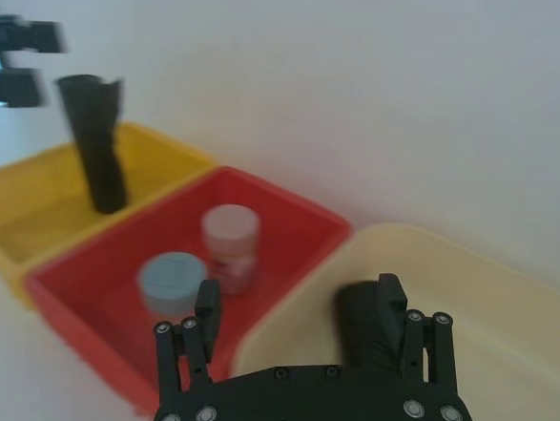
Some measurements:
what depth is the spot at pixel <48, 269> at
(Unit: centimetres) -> Roughly 32.0 centimetres from the viewpoint.
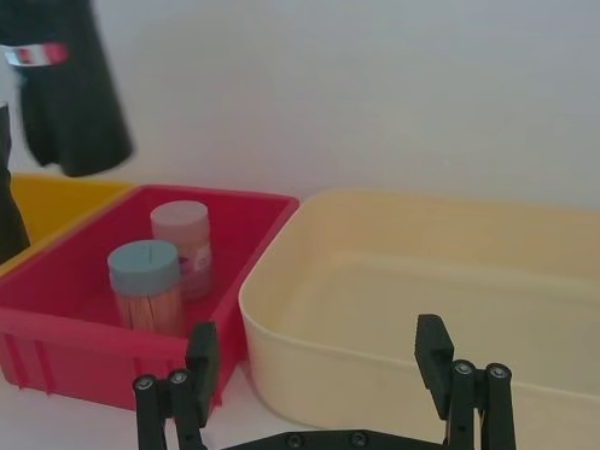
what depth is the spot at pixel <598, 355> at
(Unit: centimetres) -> Roughly 35.0 centimetres from the viewpoint.
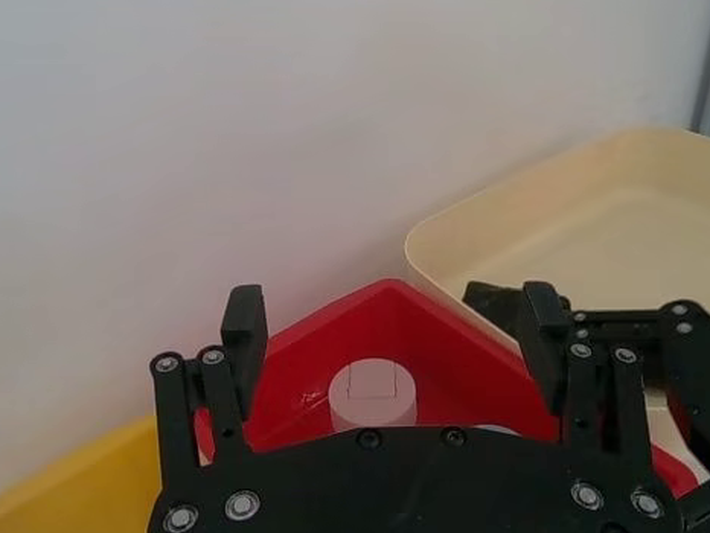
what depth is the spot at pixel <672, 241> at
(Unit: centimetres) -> Roughly 59.1 centimetres from the viewpoint.
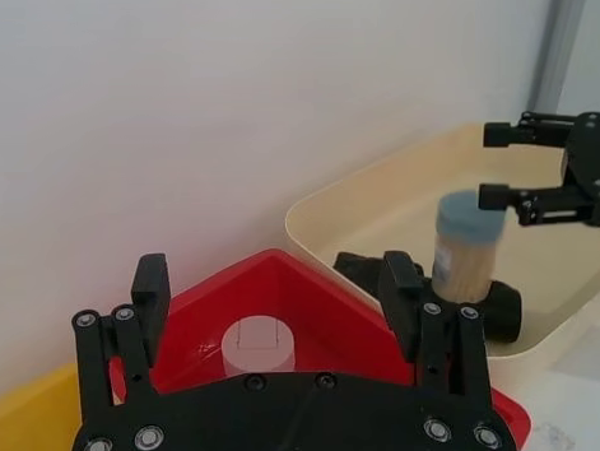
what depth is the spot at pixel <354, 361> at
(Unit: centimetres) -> Roughly 40.7 centimetres from the viewpoint.
